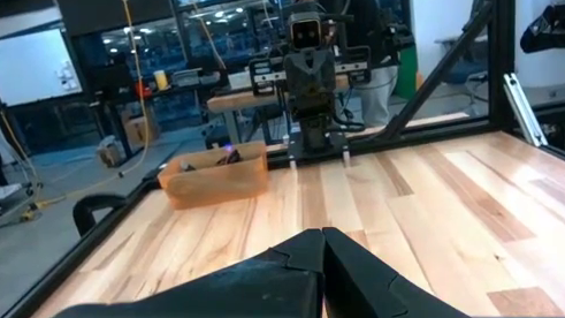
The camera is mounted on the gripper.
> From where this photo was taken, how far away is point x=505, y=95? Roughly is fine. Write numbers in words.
seven hundred three millimetres
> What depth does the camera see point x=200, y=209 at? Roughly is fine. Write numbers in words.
six hundred forty millimetres
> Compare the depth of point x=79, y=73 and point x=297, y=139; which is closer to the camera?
point x=297, y=139
